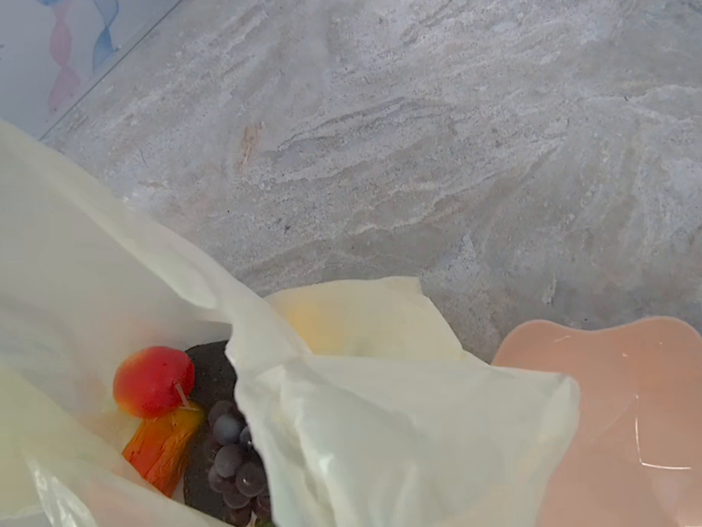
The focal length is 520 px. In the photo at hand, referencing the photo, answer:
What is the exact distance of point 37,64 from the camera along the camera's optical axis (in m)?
0.61

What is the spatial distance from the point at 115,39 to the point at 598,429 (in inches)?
26.41

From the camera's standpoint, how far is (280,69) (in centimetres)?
54.8

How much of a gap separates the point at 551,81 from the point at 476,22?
0.10m

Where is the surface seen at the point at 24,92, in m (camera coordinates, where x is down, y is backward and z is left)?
(-0.187, -0.620, 0.378)

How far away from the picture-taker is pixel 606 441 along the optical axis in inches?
14.26

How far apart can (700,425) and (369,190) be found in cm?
31.1

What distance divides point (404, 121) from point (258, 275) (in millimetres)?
195

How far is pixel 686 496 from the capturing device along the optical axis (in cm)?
34.0

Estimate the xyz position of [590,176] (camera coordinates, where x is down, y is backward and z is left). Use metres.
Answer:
(-0.071, -0.440, -0.210)

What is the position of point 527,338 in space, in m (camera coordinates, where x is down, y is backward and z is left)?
(0.050, -0.361, -0.126)

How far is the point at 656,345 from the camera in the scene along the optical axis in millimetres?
337

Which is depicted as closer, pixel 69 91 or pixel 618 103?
pixel 618 103

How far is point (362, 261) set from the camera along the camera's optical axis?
1.515 ft

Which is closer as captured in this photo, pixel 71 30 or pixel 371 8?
pixel 371 8

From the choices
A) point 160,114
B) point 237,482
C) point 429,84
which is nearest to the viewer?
point 237,482

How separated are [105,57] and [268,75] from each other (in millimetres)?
253

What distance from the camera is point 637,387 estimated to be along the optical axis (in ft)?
1.16

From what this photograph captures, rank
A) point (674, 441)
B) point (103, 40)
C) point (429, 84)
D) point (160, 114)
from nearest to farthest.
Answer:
point (674, 441) < point (429, 84) < point (160, 114) < point (103, 40)

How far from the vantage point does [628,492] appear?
0.35 m

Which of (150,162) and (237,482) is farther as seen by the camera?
(150,162)

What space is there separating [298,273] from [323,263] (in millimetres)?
24

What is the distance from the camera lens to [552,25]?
0.49 metres
